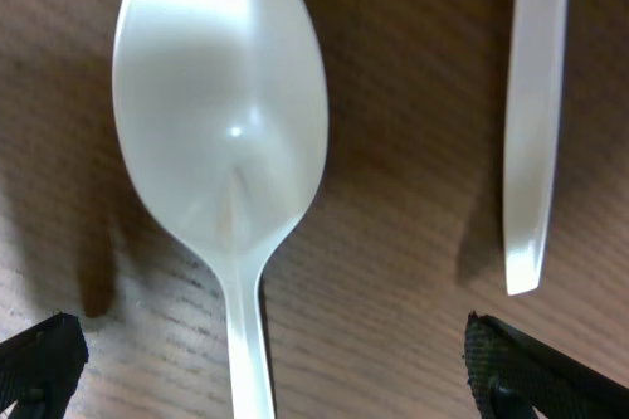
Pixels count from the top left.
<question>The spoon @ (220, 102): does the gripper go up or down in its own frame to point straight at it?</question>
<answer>Move up.</answer>
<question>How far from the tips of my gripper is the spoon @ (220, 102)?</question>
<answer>5.4 centimetres in a straight line.</answer>
